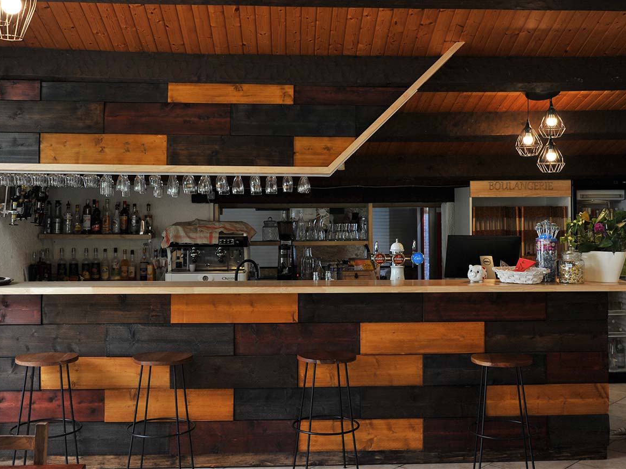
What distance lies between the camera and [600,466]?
4055 mm

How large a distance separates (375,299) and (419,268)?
17.3ft

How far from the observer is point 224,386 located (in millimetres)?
4091

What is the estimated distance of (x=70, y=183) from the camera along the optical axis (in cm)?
456

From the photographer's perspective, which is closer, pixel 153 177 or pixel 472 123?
pixel 153 177

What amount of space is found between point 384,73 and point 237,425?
256 cm

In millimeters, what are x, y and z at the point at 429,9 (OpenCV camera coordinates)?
(701, -1357, 3684)

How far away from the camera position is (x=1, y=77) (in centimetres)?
406

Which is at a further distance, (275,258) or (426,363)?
(275,258)

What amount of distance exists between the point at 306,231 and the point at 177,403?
3.98 m

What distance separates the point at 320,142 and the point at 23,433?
2.73 meters

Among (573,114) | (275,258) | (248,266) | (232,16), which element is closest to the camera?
(232,16)

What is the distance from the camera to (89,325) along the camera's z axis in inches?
161

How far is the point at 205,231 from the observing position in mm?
6961

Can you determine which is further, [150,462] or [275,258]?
[275,258]

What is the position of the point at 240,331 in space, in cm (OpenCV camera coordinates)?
(-48, 65, 410)

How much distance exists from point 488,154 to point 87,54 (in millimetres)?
4572

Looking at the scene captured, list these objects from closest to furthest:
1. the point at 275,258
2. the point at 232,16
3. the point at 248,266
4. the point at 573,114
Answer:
1. the point at 232,16
2. the point at 573,114
3. the point at 248,266
4. the point at 275,258

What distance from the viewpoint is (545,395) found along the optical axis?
13.6ft

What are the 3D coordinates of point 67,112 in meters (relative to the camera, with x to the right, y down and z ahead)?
(-1.61, -0.80, 4.06)

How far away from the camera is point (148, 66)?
409 cm

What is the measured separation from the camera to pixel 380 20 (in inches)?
150

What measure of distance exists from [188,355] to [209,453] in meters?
0.79
